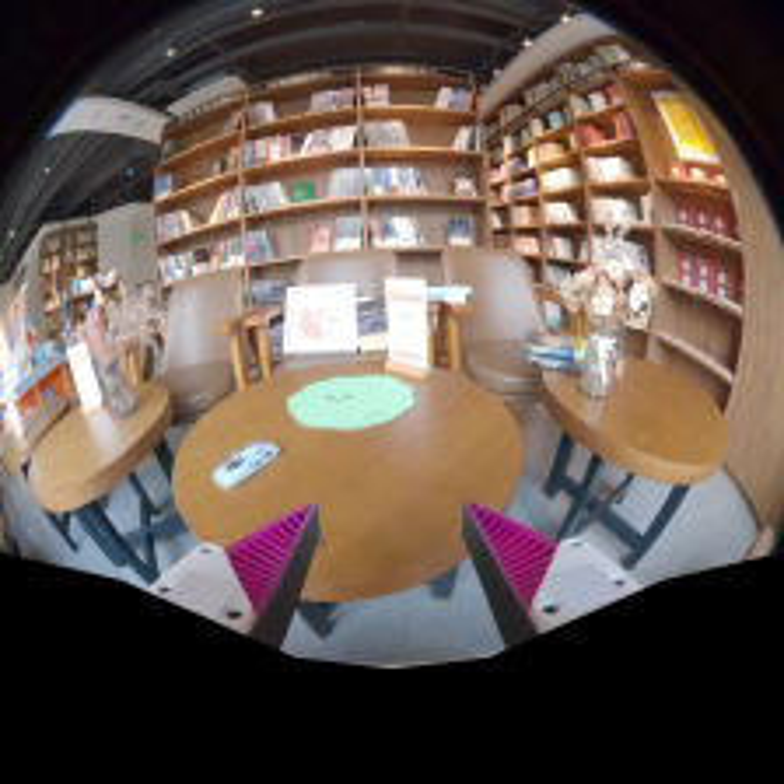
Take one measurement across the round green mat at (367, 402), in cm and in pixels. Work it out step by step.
Actual span ≈ 25.2 cm
Opposite edges: (288, 402), (414, 402)
Span in the image = 414 − 288 = 126 px
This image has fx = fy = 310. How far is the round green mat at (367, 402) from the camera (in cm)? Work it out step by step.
Distance = focal length × actual span / span in the image = 310 × 25.2 / 126 = 62.0 cm
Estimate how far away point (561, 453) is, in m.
0.90
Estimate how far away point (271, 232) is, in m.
1.99
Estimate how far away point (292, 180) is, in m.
1.86
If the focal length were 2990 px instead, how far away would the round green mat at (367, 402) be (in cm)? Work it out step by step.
Distance = focal length × actual span / span in the image = 2990 × 25.2 / 126 = 598.0 cm
